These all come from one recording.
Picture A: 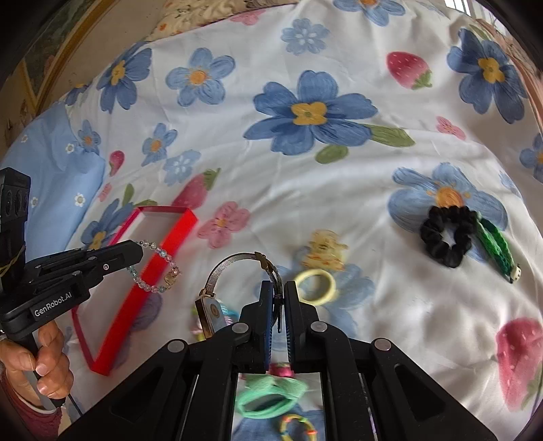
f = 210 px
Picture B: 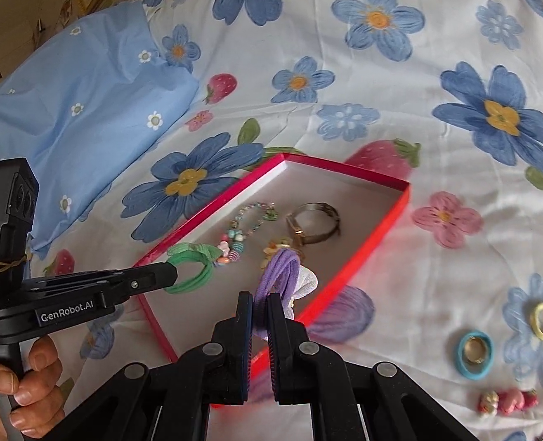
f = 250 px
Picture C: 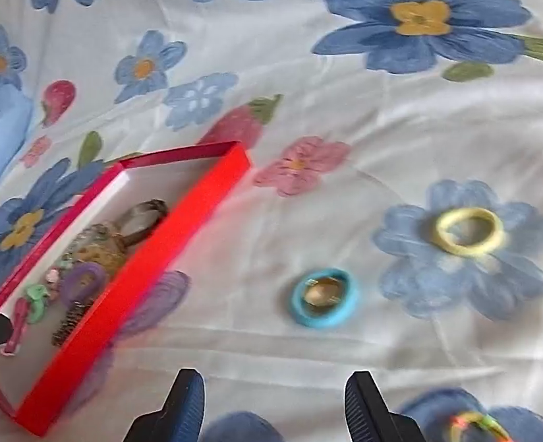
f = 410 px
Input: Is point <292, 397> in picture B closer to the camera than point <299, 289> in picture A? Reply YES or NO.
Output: YES
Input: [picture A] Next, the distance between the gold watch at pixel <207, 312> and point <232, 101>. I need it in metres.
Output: roughly 0.48 m
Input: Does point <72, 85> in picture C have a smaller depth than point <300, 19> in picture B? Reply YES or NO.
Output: NO
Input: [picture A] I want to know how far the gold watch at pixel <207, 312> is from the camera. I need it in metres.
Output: roughly 0.12 m
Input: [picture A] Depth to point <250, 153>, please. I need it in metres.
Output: roughly 0.37 m
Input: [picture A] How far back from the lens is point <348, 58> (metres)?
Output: roughly 0.33 m
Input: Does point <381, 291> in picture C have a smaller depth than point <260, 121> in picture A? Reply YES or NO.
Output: YES
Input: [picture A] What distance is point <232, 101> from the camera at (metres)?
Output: roughly 0.43 m
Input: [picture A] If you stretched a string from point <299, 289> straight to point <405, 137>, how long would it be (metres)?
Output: roughly 0.32 m
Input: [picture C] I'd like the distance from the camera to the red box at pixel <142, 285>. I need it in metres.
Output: roughly 0.28 m
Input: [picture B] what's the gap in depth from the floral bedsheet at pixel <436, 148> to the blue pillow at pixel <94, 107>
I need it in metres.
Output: roughly 0.27 m
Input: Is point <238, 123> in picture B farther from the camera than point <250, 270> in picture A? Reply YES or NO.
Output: YES
